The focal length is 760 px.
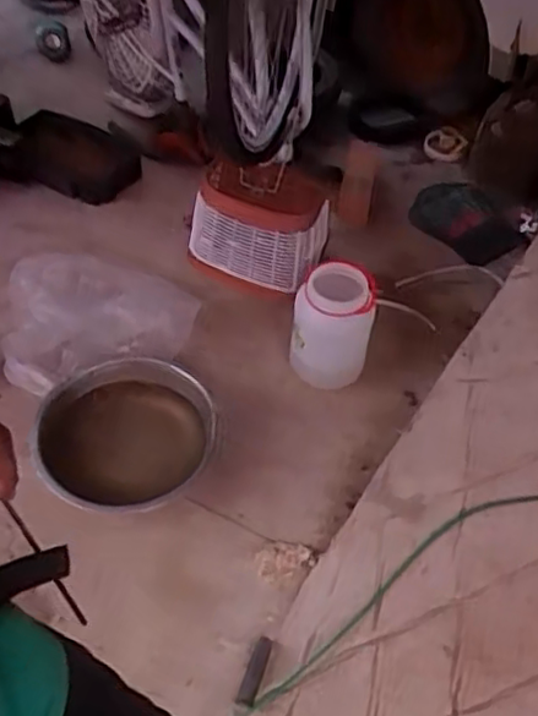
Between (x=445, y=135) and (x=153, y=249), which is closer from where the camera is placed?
(x=153, y=249)

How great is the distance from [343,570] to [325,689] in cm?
22.0

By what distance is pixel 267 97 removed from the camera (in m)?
1.75

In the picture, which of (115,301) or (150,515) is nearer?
(150,515)

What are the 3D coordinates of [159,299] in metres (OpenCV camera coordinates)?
(-0.272, -0.147, 1.927)

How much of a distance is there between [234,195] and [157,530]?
0.74 meters

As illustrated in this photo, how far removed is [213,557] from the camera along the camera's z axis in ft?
4.94

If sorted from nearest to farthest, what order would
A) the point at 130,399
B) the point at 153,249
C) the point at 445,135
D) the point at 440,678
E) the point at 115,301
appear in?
the point at 440,678 < the point at 130,399 < the point at 115,301 < the point at 153,249 < the point at 445,135

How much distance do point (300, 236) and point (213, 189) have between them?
0.22 metres

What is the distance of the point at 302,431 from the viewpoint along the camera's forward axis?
1.72m

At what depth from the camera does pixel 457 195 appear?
7.977 ft

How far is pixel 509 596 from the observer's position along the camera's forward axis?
1.42m

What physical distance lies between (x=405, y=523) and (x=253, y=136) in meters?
0.95

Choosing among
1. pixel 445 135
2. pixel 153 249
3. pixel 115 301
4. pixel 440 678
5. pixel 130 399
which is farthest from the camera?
pixel 445 135

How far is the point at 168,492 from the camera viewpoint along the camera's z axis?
5.212 ft

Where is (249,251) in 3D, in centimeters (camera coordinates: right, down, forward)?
(-4.5, -24.6, 177.3)

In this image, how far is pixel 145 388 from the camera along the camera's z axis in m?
1.74

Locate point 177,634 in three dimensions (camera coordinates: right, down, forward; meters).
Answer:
(-0.170, 0.514, 1.421)

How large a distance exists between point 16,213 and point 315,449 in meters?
1.17

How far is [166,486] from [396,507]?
477 mm

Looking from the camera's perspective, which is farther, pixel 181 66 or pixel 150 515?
pixel 181 66

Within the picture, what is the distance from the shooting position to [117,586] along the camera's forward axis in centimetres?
145.6

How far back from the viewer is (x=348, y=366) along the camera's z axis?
1.74 metres
